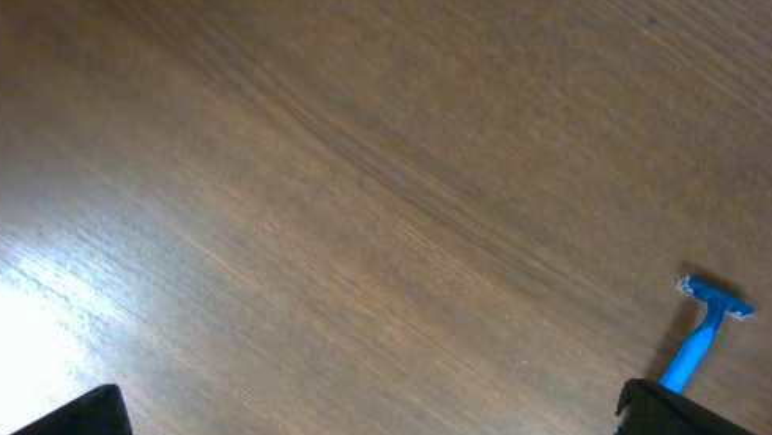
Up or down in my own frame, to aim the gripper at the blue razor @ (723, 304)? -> down
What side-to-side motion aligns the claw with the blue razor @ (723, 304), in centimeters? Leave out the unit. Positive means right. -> 21
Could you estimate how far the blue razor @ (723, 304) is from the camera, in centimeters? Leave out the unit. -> 31
